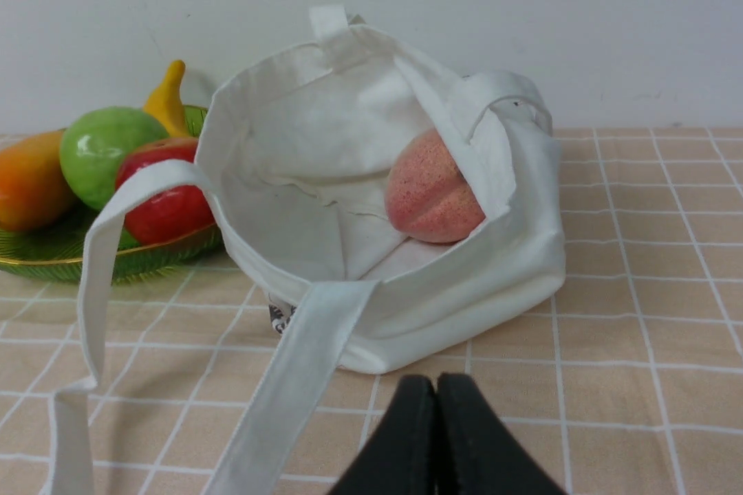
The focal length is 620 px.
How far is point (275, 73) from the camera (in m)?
0.423
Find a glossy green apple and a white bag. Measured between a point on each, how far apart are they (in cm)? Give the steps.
Glossy green apple: at (113, 129), depth: about 45.4 cm
White bag: at (317, 115), depth: about 44.2 cm
Difference across the image: about 15.0 cm
Depth difference = 45.4 - 44.2 = 1.2 cm
Total distance = sqrt(difference across the image^2 + depth difference^2) = sqrt(15.0^2 + 1.2^2) = 15.0 cm
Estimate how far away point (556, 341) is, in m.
0.353
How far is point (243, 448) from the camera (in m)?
0.220
